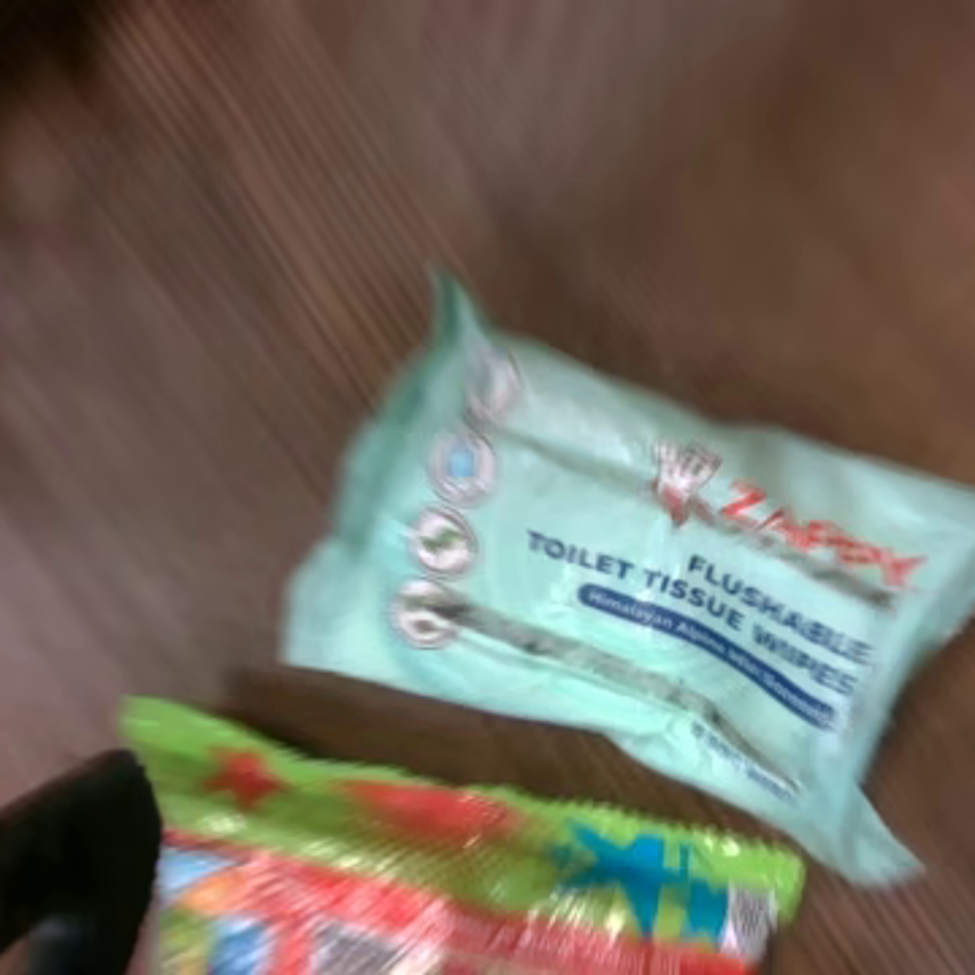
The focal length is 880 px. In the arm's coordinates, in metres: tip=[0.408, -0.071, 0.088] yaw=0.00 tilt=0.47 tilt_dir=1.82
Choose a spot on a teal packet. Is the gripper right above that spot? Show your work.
Teal packet: pixel (626, 570)
Spot straight below the gripper: (636, 669)
Error right in the picture: about -0.002 m
Error up in the picture: about 0.019 m
Picture right, in the arm's axes = (cos(yaw), sin(yaw)) = (cos(0.00), sin(0.00)) = (1.000, 0.000)
Picture up, in the arm's axes = (-sin(yaw), cos(yaw)) = (0.000, 1.000)
Move = error right * picture right + error up * picture up = -0.002 * (1.000, 0.000) + 0.019 * (0.000, 1.000) = (-0.002, 0.019) m
Goal = tip + move = (0.408, -0.071) + (-0.002, 0.019) = (0.406, -0.052) m
Length of the move = sqrt((-0.002)^2 + 0.019^2) = 0.019 m
Lined up (within 0.02 m)? 0.019 < 0.02, so yes
